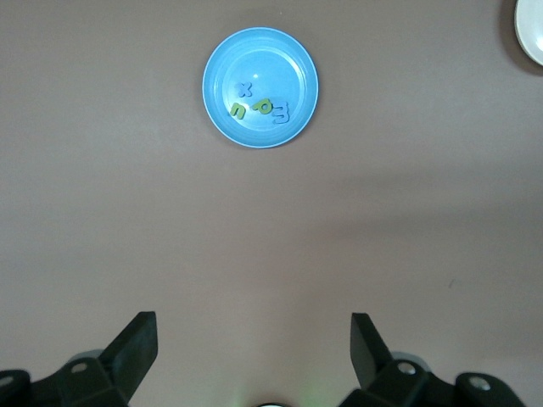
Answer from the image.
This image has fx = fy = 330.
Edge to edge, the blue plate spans 19.8cm.
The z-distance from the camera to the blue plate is 57.8cm.
